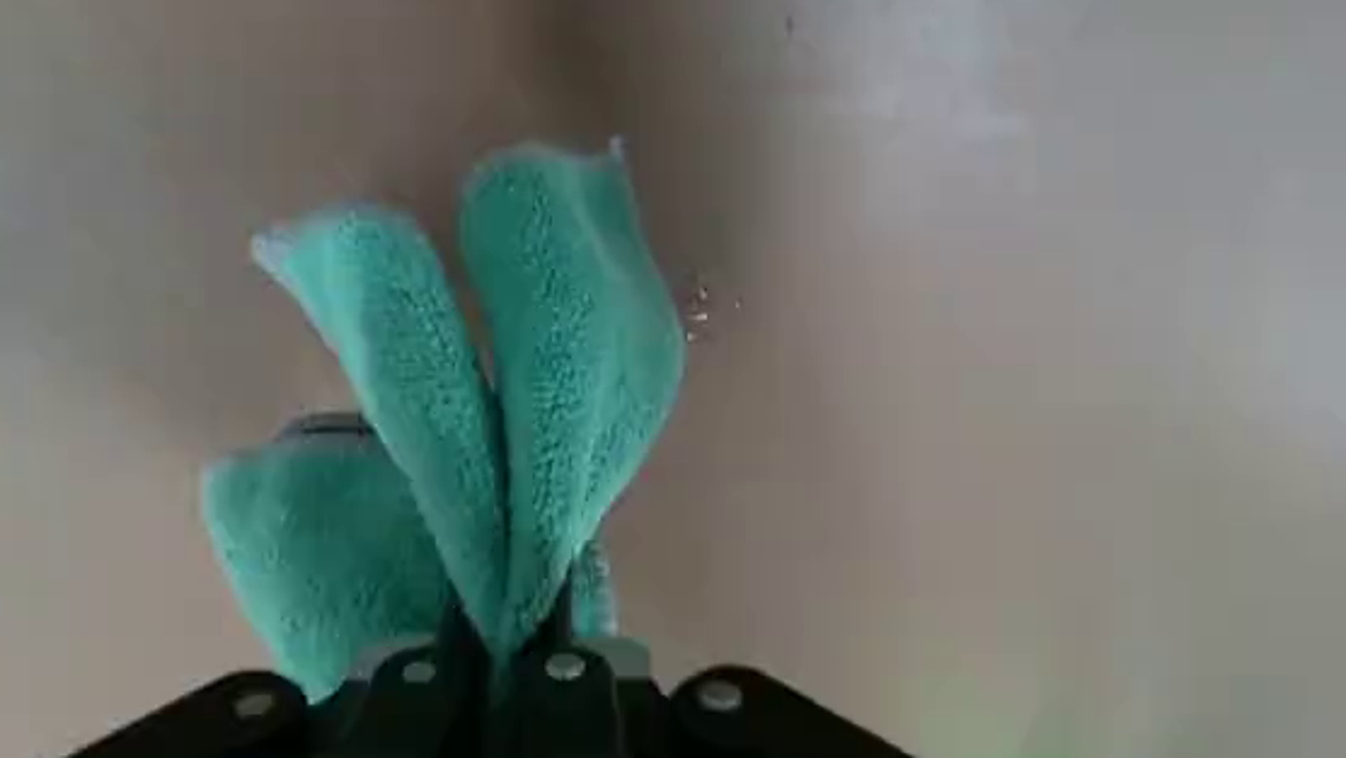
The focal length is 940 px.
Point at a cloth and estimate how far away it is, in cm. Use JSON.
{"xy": [342, 538], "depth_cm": 18.0}
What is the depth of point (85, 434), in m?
0.29
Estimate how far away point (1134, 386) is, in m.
0.38
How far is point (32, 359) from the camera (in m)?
0.28
